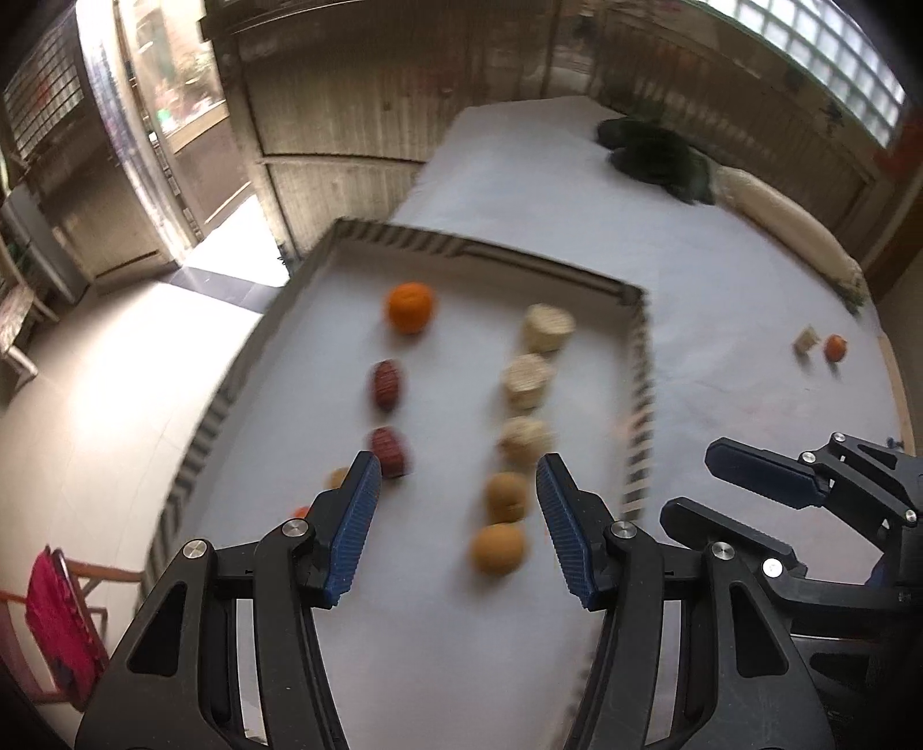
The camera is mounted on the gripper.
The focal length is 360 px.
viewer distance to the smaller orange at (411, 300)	20.6 cm
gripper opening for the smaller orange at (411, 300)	2.9 cm
